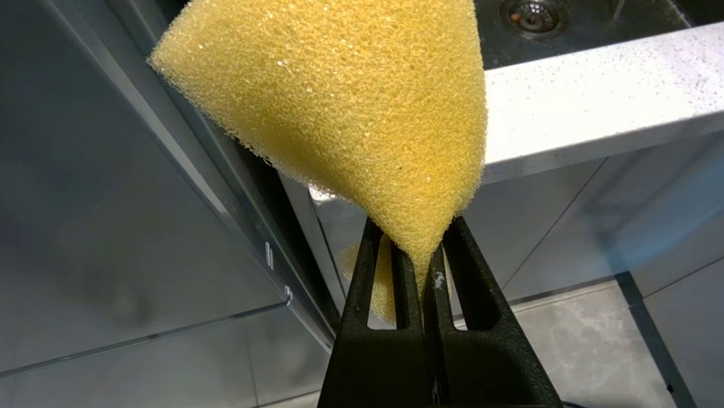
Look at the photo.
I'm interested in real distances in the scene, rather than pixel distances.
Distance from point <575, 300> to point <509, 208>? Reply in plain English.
Taking depth into account, point <509, 208> and point <575, 300> are 85.1 cm apart.

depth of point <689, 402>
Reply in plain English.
Point <689, 402> appears at a camera distance of 99.8 cm.

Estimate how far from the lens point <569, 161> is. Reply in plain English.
Looking through the camera, point <569, 161> is about 41.8 cm away.

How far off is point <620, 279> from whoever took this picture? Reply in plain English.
Relative to the camera, point <620, 279> sits at a depth of 117.6 cm.

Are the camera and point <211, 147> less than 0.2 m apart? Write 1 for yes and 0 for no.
0

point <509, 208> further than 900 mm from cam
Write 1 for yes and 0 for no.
0

